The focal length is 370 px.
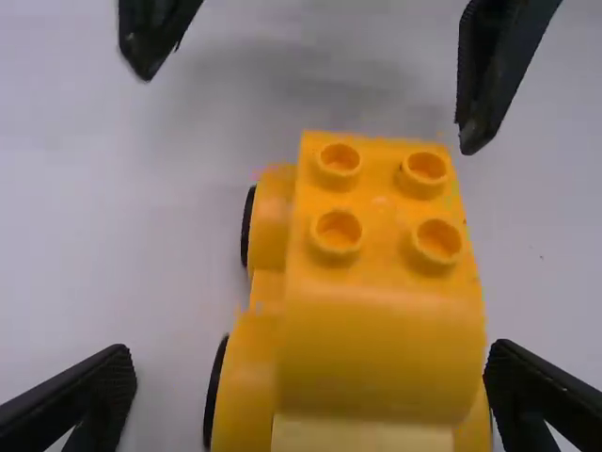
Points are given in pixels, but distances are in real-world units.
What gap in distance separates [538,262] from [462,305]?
0.306 feet

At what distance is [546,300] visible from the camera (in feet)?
0.416

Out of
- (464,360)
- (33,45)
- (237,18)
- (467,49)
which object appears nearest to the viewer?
(464,360)

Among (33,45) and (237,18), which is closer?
(33,45)

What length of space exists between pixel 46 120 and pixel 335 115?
4.93 inches

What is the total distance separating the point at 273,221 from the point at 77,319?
67mm

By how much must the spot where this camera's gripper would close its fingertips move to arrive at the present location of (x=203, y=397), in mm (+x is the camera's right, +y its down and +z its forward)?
(-29, 12, 5)

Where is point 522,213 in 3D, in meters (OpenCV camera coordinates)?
(0.087, -0.007, 0.149)

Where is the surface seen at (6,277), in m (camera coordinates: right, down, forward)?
(-0.095, 0.015, 0.114)

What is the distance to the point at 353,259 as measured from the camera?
67 millimetres

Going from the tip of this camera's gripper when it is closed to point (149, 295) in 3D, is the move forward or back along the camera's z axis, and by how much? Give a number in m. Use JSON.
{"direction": "forward", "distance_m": 0.020}

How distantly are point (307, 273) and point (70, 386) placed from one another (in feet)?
0.169

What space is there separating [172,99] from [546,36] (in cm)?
23.9

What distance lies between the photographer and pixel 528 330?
12.0cm

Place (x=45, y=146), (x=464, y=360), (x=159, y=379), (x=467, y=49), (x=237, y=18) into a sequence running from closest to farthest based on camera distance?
(x=464, y=360) < (x=159, y=379) < (x=467, y=49) < (x=45, y=146) < (x=237, y=18)

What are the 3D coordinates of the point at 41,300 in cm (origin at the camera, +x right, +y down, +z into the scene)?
(-8.2, 2.2, 11.1)

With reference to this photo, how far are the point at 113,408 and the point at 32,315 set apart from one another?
1.81 inches

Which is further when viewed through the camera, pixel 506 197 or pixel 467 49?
pixel 506 197

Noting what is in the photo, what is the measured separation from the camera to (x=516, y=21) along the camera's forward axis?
92 mm

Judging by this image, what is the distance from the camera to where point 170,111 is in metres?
0.164

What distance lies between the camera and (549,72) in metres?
0.213

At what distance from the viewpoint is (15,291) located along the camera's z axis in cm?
11.2

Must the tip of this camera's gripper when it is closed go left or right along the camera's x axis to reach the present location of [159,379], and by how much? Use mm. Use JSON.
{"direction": "left", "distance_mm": 42}

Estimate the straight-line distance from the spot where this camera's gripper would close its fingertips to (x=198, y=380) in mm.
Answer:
34

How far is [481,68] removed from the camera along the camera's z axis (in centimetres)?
11.7

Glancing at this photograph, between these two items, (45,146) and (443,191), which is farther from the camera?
(45,146)

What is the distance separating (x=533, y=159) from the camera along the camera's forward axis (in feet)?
0.551
